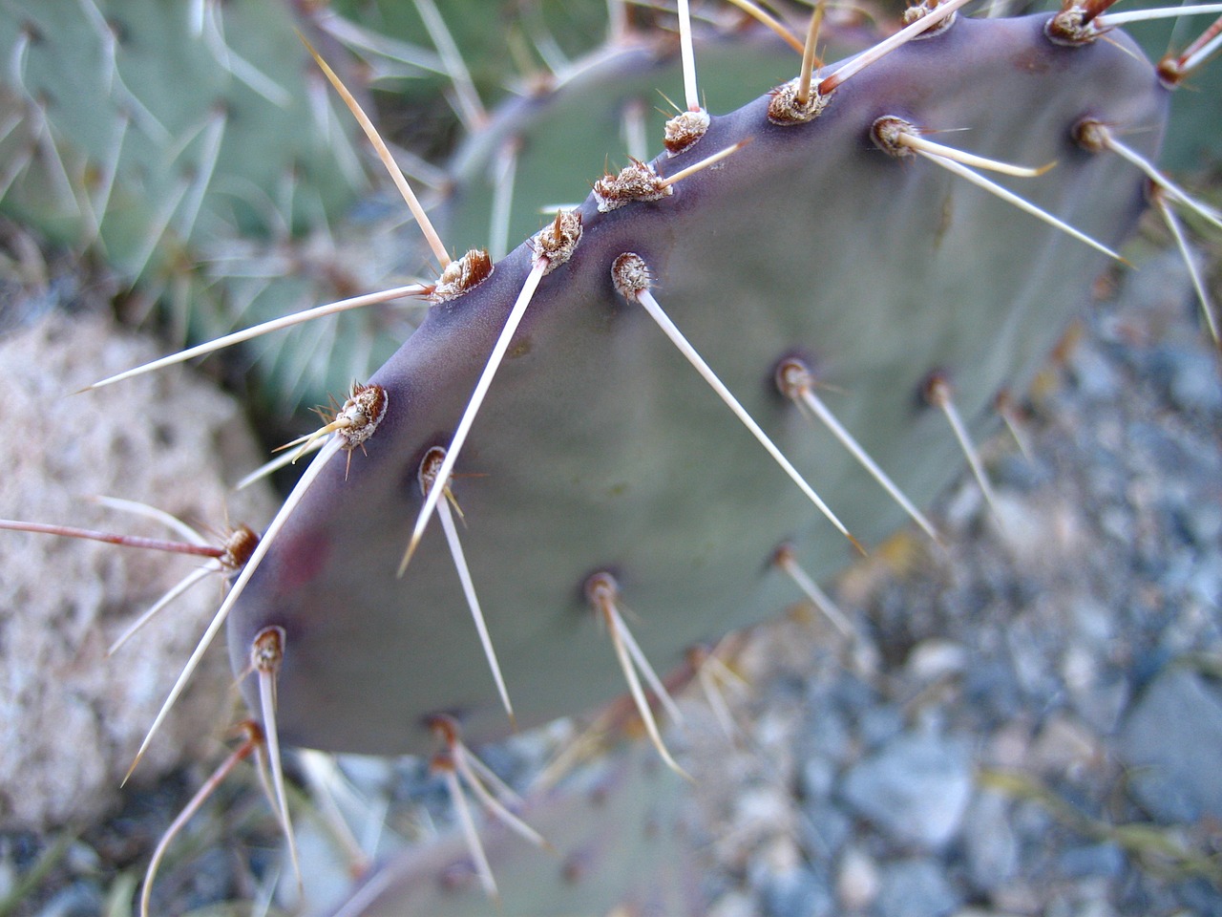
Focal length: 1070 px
Farther one, the surface at (778, 273) or the gray pebble at pixel (913, 789)? The gray pebble at pixel (913, 789).
Tell me the distance from the viewpoint to the prickly pear cactus at pixel (663, 427). Answer in centimeters. 15.0cm.
Let me know how far beyond the surface at (393, 496) the surface at (363, 691) sits along the viewing direction. Answer in centimeters. 2.2cm.
Estimate depth: the surface at (25, 183). Answer in centimeters. 29.7cm.
Please estimate how far the surface at (778, 273) lies from the prickly pear cactus at pixel (663, 427). Answer in centimeters. 2.6cm.
How far apart, point to point, are the gray pebble at pixel (913, 789) and the surface at (393, 496), in centimeters? 16.9cm.
